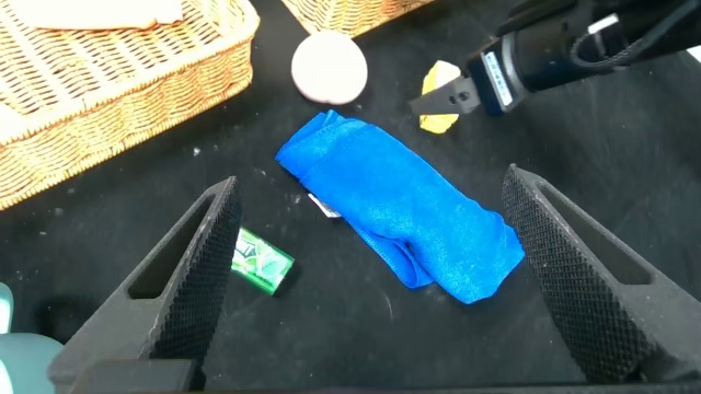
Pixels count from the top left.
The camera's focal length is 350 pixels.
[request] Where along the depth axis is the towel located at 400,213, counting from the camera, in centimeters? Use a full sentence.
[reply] The camera sees the towel located at 400,213 at a depth of 26.2 cm.
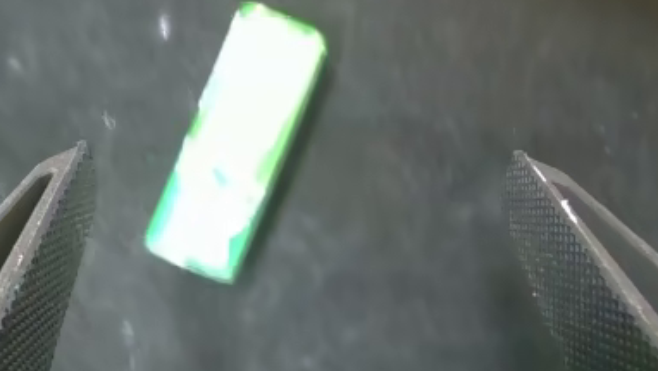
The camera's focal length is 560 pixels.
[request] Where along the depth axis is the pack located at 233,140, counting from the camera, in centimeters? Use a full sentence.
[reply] The camera sees the pack located at 233,140 at a depth of 17.1 cm.
